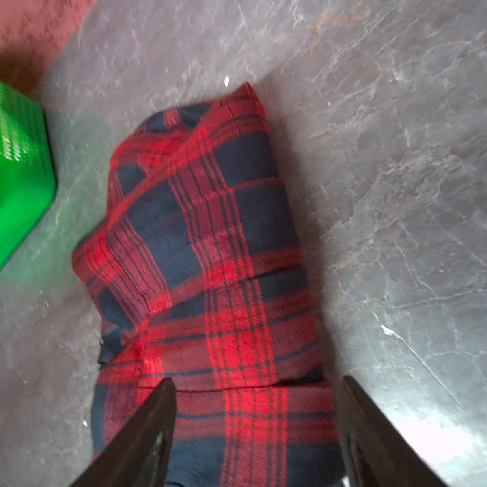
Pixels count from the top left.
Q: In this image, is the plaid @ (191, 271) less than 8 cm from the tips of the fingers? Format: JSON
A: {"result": false}
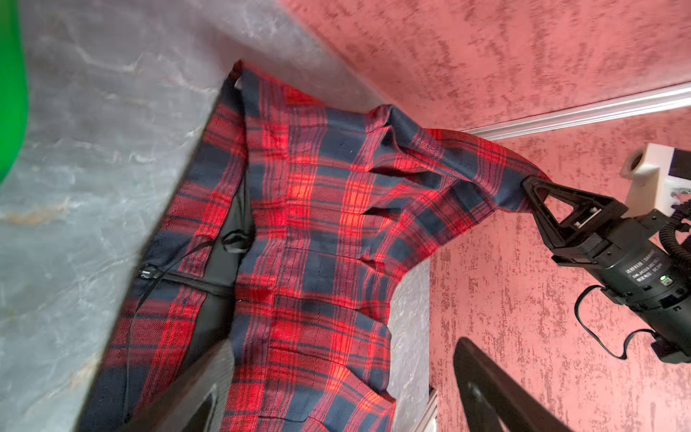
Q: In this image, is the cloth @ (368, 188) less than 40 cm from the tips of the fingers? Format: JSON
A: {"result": true}
